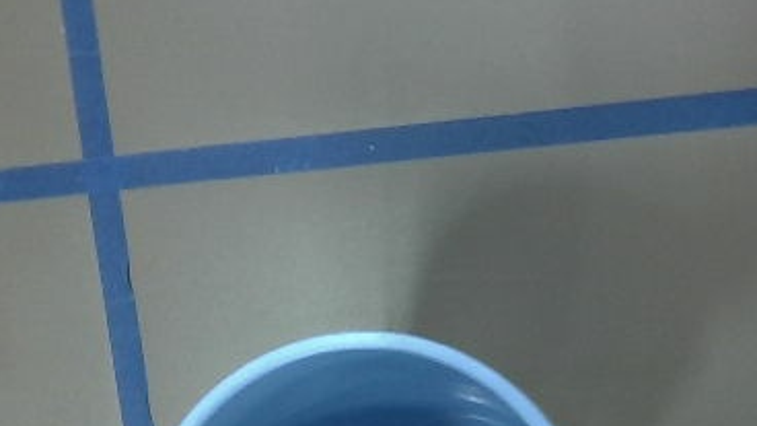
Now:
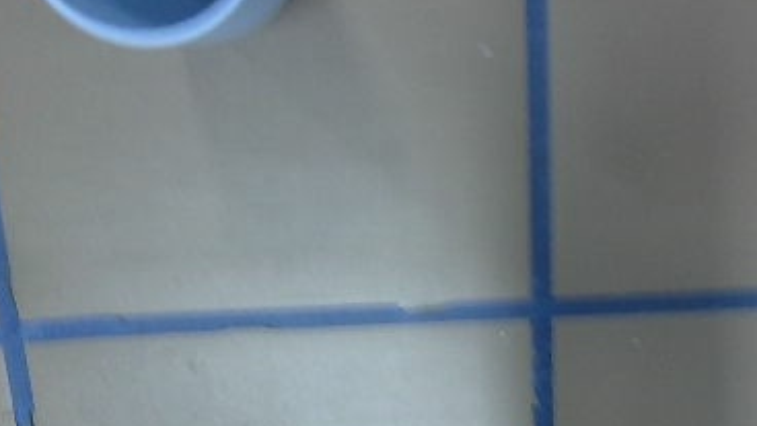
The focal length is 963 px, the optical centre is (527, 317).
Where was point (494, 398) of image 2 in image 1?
out of view
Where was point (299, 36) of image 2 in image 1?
out of view
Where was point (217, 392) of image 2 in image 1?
out of view
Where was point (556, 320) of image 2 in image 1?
out of view
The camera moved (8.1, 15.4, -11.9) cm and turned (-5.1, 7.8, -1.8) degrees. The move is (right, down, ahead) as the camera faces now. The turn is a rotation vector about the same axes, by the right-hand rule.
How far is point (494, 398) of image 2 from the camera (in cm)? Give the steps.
Same point in image 1: out of view, so can't triangulate
Estimated depth ~ 44.3 cm
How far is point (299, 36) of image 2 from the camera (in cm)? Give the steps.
Same point in image 1: out of view, so can't triangulate
Estimated depth ~ 40.3 cm
